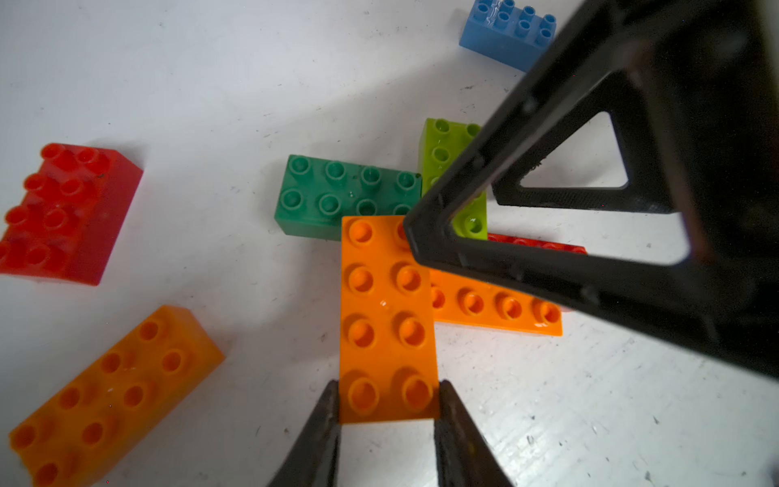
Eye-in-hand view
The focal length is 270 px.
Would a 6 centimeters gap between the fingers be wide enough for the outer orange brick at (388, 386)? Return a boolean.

true

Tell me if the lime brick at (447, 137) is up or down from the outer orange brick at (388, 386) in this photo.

up

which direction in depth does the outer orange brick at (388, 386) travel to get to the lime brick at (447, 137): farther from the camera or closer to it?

farther

